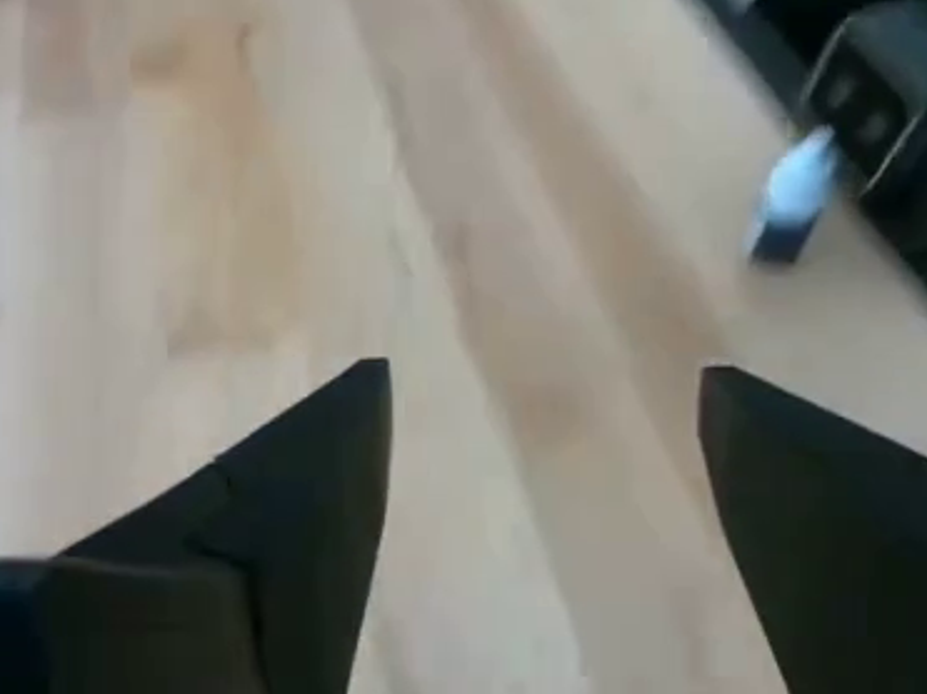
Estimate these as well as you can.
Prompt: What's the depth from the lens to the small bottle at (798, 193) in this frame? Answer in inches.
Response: 9.3 in

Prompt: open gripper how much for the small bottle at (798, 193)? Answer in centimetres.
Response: 1.8 cm

